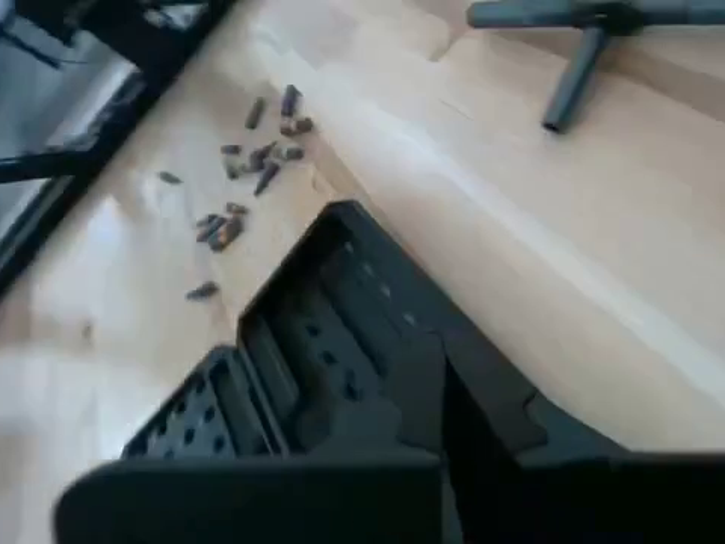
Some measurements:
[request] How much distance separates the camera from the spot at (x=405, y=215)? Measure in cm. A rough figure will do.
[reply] 23
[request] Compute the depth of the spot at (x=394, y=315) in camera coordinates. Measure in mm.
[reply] 198
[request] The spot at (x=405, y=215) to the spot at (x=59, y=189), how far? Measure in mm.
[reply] 446
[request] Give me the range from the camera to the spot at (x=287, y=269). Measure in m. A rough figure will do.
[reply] 0.25
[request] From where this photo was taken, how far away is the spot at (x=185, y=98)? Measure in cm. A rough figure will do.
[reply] 48
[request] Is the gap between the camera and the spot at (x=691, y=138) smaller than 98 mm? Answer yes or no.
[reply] no
